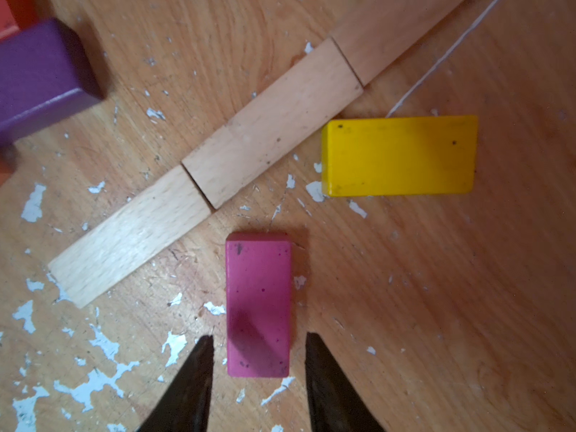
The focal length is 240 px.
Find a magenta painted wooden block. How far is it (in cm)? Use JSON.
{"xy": [259, 254], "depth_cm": 9.9}
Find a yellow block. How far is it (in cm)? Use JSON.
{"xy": [383, 156], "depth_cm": 10.2}
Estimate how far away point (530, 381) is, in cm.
12.4
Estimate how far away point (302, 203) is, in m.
0.12
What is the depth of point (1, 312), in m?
0.13
